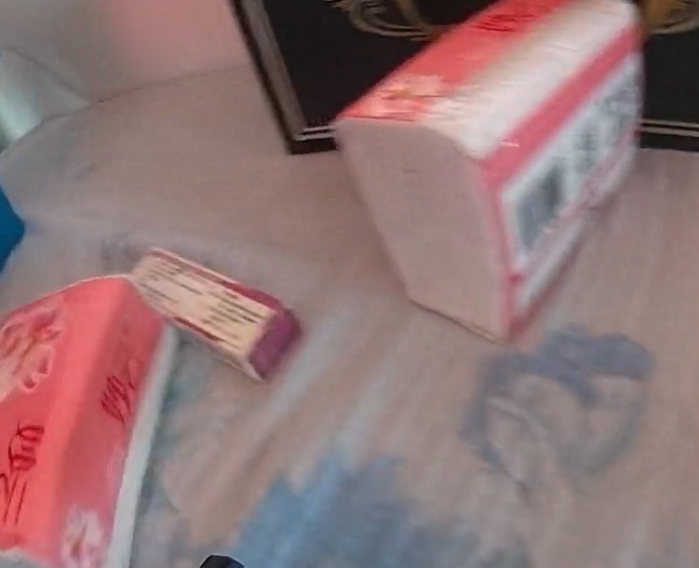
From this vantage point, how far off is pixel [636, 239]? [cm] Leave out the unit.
19.9

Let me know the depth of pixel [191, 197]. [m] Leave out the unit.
0.325

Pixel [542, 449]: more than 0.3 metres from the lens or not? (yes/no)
No.

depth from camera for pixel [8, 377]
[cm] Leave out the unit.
19.7

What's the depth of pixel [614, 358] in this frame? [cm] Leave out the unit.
17.2

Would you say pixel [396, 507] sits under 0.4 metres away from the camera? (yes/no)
Yes.

